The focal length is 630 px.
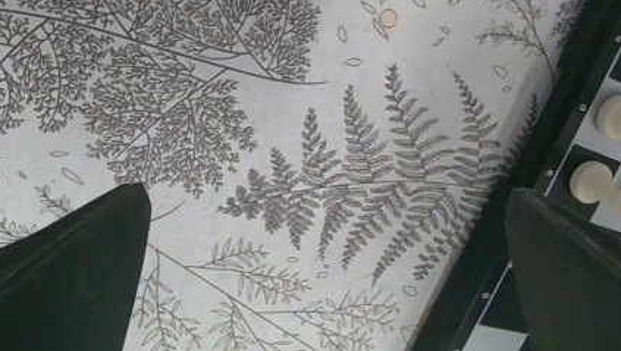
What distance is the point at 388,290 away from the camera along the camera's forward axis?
0.293 meters

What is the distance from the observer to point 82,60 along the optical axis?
214mm

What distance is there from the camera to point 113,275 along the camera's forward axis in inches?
5.03

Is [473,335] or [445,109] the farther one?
[473,335]

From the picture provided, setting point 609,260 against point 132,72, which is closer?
point 609,260

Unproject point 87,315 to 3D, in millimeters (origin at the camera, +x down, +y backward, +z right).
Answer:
(24, -115, -39)

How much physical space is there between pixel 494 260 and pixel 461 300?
2.4 cm

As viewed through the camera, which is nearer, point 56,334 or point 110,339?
point 56,334

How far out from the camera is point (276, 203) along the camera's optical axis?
25.8cm

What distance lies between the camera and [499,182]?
0.287 metres

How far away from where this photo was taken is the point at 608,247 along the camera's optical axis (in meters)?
0.103

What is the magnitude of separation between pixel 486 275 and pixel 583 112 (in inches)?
3.30

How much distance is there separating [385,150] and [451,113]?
0.033 meters

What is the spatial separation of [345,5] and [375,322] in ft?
0.488

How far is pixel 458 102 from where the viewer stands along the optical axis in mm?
263

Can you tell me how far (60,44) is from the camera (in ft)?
0.690

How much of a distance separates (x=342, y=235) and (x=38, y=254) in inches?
7.20

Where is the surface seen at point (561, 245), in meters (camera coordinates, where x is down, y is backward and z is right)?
(0.013, -0.114, 0.046)

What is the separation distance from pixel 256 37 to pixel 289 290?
0.112 m

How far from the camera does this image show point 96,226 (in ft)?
0.386

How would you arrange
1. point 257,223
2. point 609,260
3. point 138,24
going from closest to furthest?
point 609,260 → point 138,24 → point 257,223

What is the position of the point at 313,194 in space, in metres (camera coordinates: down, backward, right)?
(0.007, -0.261, 0.002)

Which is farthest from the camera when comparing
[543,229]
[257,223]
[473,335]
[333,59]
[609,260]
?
[473,335]
